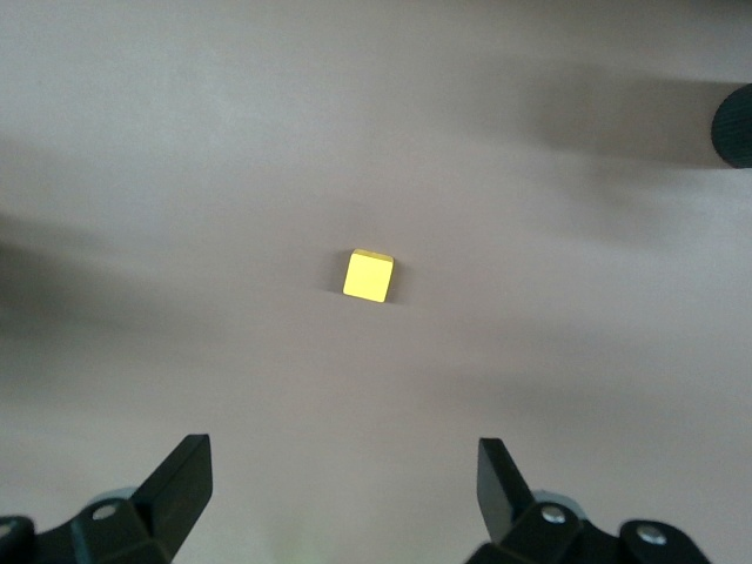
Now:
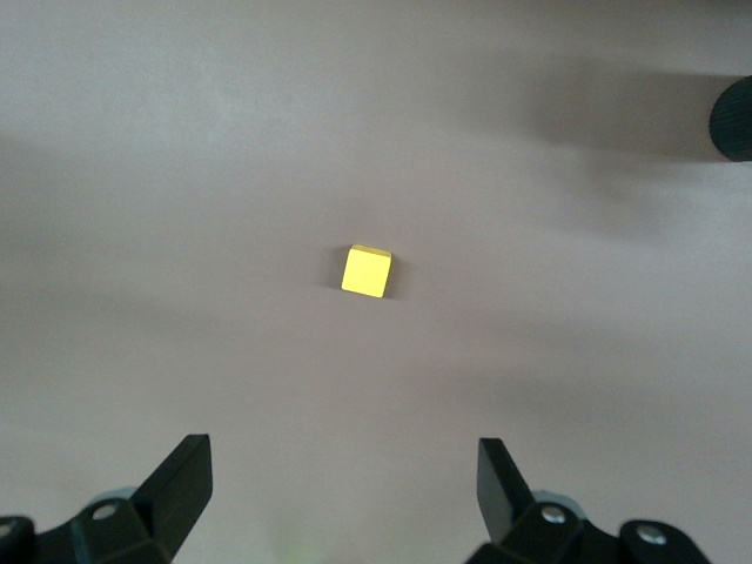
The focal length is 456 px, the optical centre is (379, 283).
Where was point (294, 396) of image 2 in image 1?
[295, 400]
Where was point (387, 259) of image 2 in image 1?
[389, 263]
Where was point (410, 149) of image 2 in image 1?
[413, 154]
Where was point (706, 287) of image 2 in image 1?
[708, 293]
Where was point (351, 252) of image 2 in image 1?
[353, 256]
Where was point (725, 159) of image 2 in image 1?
[727, 165]
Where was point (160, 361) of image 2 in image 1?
[160, 364]
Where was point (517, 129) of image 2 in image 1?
[520, 135]
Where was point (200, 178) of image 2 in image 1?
[202, 181]
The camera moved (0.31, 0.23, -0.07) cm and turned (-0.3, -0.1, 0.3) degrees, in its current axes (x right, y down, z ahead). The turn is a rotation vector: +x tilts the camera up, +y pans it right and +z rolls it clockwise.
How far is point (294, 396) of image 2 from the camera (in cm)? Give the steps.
Match in image 1: (295, 400)
Lens distortion: small
Corrected for the turn = (295, 400) rotated by (0.3, 0.1, -0.3) degrees = (297, 398)
Parallax in x = 297 - 294 = 3 px, too small to triangulate
Depth by eye ≈ 61.3 cm
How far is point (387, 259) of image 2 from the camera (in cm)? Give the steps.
Match in image 1: (389, 263)
Lens distortion: small
Corrected for the turn = (389, 263) rotated by (0.3, 0.1, -0.3) degrees = (390, 261)
Parallax in x = 390 - 387 = 3 px, too small to triangulate
Depth by eye ≈ 52.3 cm
